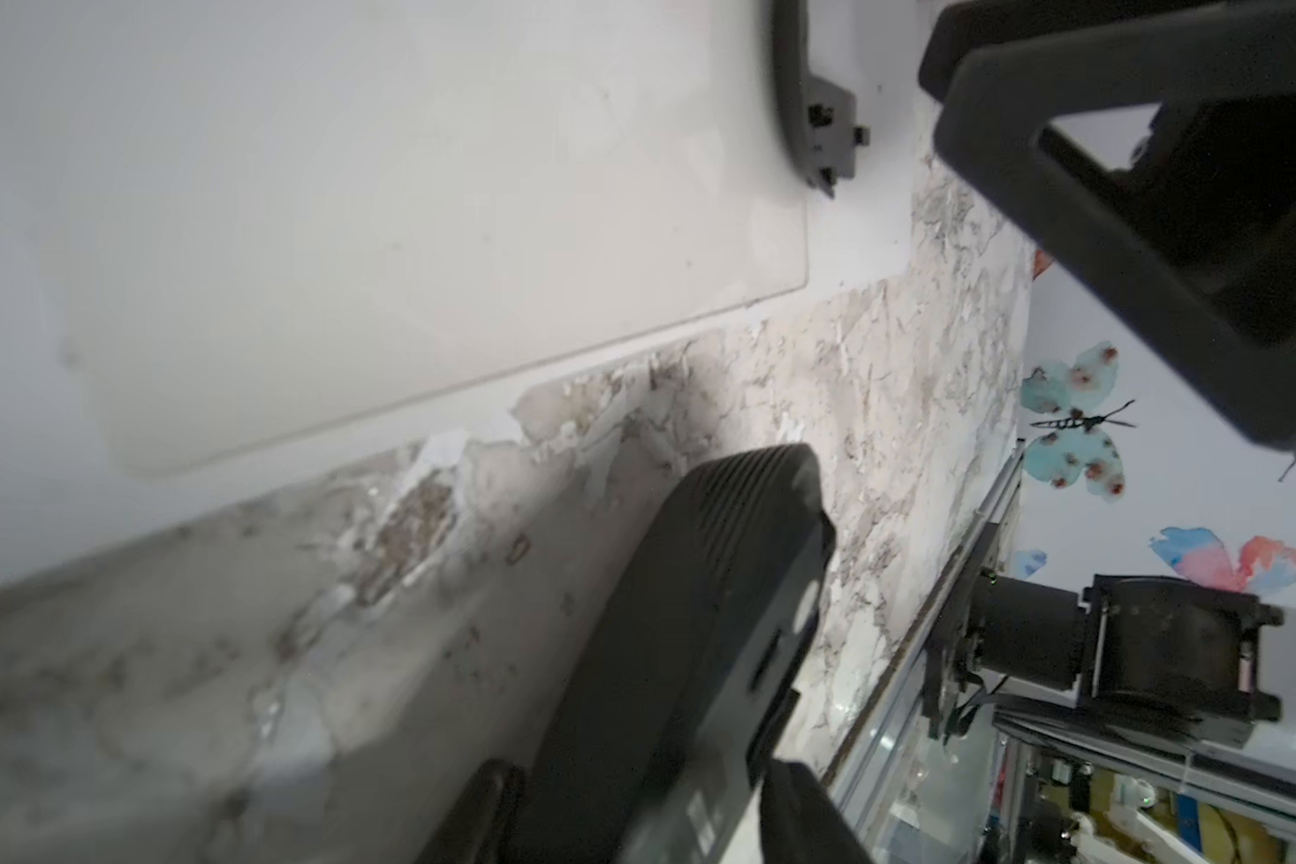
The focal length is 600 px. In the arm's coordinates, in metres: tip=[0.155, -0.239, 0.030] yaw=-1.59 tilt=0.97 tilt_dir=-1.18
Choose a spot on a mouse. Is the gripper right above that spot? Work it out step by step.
Mouse: at (701, 610)
Spot straight below the gripper: (641, 787)
Offset right in the picture ≈ 0.002 m
Offset up in the picture ≈ 0.029 m
Picture right, in the arm's axes = (cos(yaw), sin(yaw)) = (cos(-1.59), sin(-1.59)) = (-0.019, -1.000)
Picture up, in the arm's axes = (-sin(yaw), cos(yaw)) = (1.000, -0.019)
Move = offset right × picture right + offset up × picture up = 0.002 × (-0.019, -1.000) + 0.029 × (1.000, -0.019) = (0.029, -0.003) m
Goal = tip + move = (0.155, -0.239) + (0.029, -0.003) = (0.184, -0.242) m
Distance to move = √(0.029² + (-0.003)²) = 0.029 m
Lined up (within 0.02 m)? 0.029 ≥ 0.02, so no
